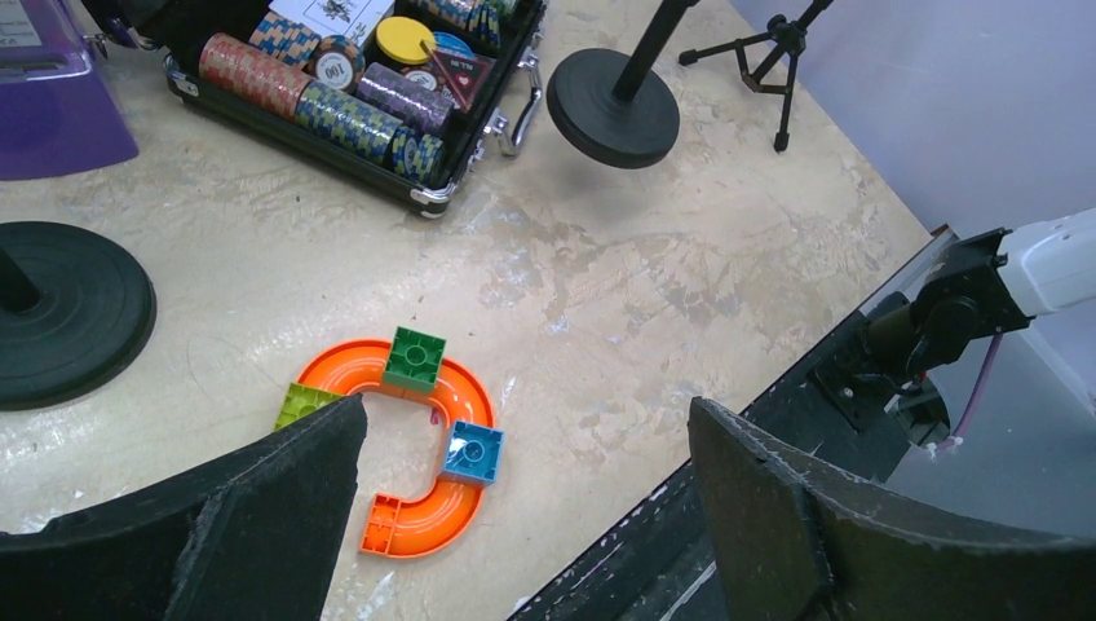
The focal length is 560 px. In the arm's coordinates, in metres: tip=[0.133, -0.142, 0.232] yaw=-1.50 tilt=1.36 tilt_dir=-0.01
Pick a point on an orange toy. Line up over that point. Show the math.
Orange toy: pixel (412, 527)
Spot straight below the gripper: (407, 523)
Offset right in the image ~ 0.004 m
Offset up in the image ~ -0.002 m
Image right, in the arm's axes = (cos(yaw), sin(yaw)) = (cos(-1.50), sin(-1.50)) = (0.071, -0.997)
Image up, in the arm's axes = (-sin(yaw), cos(yaw)) = (0.997, 0.071)
Move = offset right * image right + offset up * image up = 0.004 * (0.071, -0.997) + (-0.002) * (0.997, 0.071) = (-0.002, -0.004) m
Goal = tip + move = (0.133, -0.142) + (-0.002, -0.004) = (0.131, -0.146) m
Distance to move = sqrt((-0.002)**2 + (-0.004)**2) = 0.004 m
Already lined up (within 0.02 m)? 0.004 < 0.02, so yes
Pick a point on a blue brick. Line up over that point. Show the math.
Blue brick: pixel (473, 445)
Spot straight below the gripper: (407, 523)
Offset right in the image ~ 0.031 m
Offset up in the image ~ 0.044 m
Image right, in the arm's axes = (cos(yaw), sin(yaw)) = (cos(-1.50), sin(-1.50)) = (0.071, -0.997)
Image up, in the arm's axes = (-sin(yaw), cos(yaw)) = (0.997, 0.071)
Move = offset right * image right + offset up * image up = 0.031 * (0.071, -0.997) + 0.044 * (0.997, 0.071) = (0.046, -0.028) m
Goal = tip + move = (0.133, -0.142) + (0.046, -0.028) = (0.179, -0.170) m
Distance to move = sqrt(0.046**2 + (-0.028)**2) = 0.054 m
Already lined up (within 0.02 m)? 0.054 >= 0.02, so no
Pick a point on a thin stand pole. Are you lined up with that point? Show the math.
Thin stand pole: pixel (21, 296)
Spot straight below the gripper: (407, 523)
Offset right in the image ~ -0.211 m
Offset up in the image ~ 0.094 m
Image right, in the arm's axes = (cos(yaw), sin(yaw)) = (cos(-1.50), sin(-1.50)) = (0.071, -0.997)
Image up, in the arm's axes = (-sin(yaw), cos(yaw)) = (0.997, 0.071)
Move = offset right * image right + offset up * image up = -0.211 * (0.071, -0.997) + 0.094 * (0.997, 0.071) = (0.079, 0.217) m
Goal = tip + move = (0.133, -0.142) + (0.079, 0.217) = (0.212, 0.075) m
Distance to move = sqrt(0.079**2 + 0.217**2) = 0.231 m
Lined up (within 0.02 m)? 0.231 >= 0.02, so no
